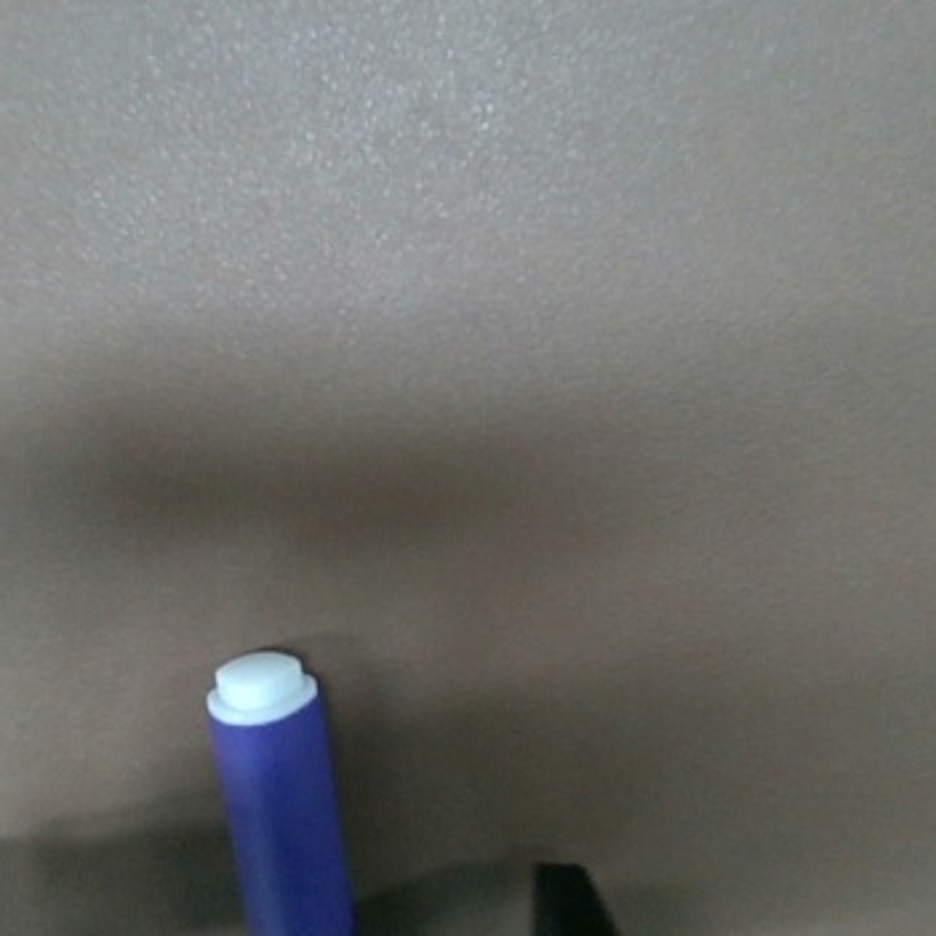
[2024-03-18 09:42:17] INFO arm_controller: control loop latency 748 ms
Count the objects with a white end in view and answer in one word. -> One
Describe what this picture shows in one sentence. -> A blue-purple cylinder with a white end, like a marker, lies on a plain grey-brown surface with soft shadows, and a small dark object pokes in at the bottom edge.
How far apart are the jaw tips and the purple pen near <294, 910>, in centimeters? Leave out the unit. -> 2.7
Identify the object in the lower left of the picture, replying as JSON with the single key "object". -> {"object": "blue-purple cylinder with a white end, possibly a marker"}
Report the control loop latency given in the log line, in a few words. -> 748 ms
